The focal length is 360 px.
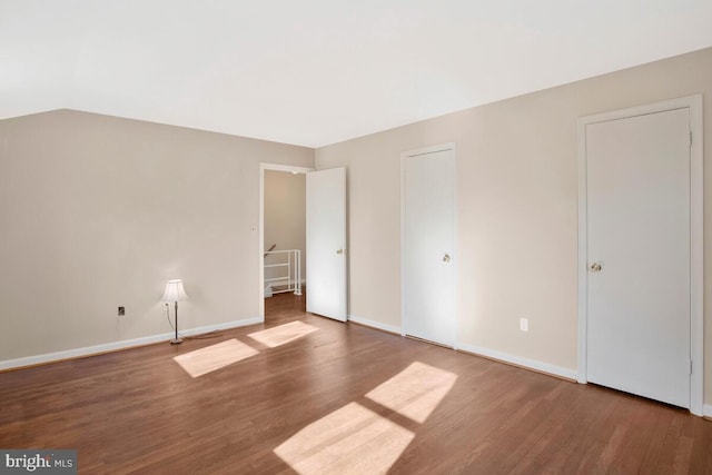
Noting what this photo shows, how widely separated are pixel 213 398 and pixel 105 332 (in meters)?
1.86

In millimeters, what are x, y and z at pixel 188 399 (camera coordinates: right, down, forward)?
(-1250, 1213, 2717)

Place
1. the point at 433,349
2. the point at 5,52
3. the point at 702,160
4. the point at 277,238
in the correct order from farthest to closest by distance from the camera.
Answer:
the point at 277,238 > the point at 433,349 > the point at 702,160 > the point at 5,52

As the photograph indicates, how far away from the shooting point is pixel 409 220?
422 centimetres

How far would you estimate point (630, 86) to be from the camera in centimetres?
272

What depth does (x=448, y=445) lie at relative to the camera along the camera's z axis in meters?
2.13

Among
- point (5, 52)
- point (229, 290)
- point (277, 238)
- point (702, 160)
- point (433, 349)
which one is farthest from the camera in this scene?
point (277, 238)

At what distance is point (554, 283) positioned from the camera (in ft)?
10.2

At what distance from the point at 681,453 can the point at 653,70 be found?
2502 millimetres

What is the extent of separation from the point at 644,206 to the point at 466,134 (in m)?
1.64

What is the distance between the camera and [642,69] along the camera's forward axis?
2.66m

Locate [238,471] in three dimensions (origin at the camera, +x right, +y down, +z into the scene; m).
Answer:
(-0.61, 1.22, 1.90)

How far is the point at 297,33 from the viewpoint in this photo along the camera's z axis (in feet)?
7.06

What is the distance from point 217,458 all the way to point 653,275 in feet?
10.2

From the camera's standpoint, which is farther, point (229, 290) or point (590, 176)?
point (229, 290)

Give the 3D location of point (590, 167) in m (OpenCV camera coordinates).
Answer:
(1.86, -0.56, 2.89)

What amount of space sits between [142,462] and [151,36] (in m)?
2.40

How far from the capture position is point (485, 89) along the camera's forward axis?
10.3ft

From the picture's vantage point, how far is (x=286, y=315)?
5.34 metres

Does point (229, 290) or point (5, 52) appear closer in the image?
point (5, 52)

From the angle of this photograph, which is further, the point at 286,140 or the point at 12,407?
the point at 286,140

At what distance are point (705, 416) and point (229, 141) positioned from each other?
5.11 metres

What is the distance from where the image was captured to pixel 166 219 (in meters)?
4.14
